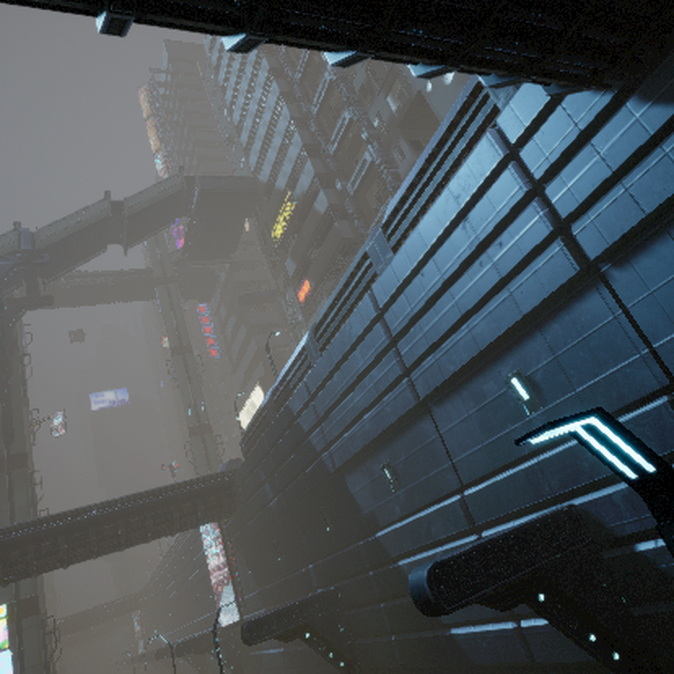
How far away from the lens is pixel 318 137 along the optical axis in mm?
37605

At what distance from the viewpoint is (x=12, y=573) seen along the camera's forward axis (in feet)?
81.5

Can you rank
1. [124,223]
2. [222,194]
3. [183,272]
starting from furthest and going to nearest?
[183,272] > [222,194] > [124,223]

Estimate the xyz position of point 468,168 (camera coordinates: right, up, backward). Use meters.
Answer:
(2.83, 3.67, -11.07)

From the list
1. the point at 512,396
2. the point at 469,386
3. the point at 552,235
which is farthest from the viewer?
the point at 469,386

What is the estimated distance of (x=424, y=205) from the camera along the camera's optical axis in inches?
523

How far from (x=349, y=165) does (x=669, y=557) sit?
34.5 metres

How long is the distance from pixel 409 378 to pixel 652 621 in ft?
23.2

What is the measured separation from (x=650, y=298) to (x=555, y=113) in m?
3.61

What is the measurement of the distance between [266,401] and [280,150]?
82.3 feet

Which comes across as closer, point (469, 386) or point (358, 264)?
point (469, 386)

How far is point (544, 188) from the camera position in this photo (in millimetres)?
9933

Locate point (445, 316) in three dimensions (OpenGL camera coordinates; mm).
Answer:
(2564, 522, -12385)

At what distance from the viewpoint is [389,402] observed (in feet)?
49.1

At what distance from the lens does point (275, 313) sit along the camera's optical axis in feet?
200

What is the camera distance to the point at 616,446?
3671 millimetres

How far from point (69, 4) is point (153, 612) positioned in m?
79.6

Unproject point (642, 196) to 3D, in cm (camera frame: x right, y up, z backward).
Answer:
(473, 221, -800)

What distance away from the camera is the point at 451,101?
28.4 meters

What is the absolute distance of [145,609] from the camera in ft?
261

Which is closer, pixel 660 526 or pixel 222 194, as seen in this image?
pixel 660 526

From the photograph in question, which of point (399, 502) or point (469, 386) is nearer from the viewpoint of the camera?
point (469, 386)

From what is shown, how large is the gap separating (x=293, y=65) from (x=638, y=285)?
39.8 m
